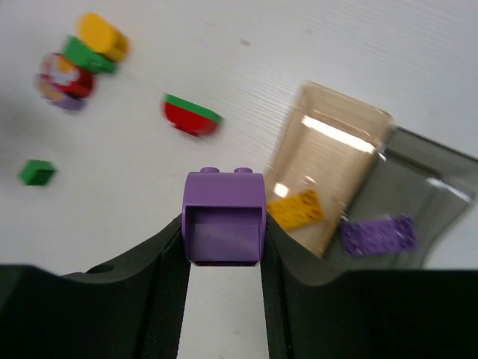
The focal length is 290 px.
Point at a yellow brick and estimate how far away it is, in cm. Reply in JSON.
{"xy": [299, 209], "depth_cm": 29.7}
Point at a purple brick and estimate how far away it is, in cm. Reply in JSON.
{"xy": [382, 235], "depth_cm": 27.2}
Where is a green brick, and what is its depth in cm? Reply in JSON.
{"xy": [37, 172], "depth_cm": 39.5}
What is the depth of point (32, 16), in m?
0.439
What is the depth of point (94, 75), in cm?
40.1
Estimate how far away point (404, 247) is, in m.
0.272
